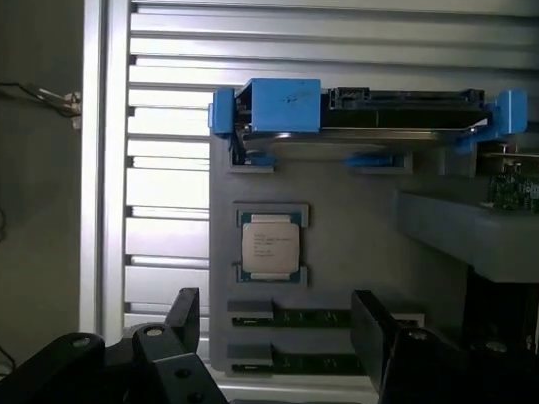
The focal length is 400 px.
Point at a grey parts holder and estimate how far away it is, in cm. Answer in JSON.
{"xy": [508, 247], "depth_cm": 16.5}
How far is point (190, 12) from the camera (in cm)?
30.5
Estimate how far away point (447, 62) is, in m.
0.301
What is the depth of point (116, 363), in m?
0.096
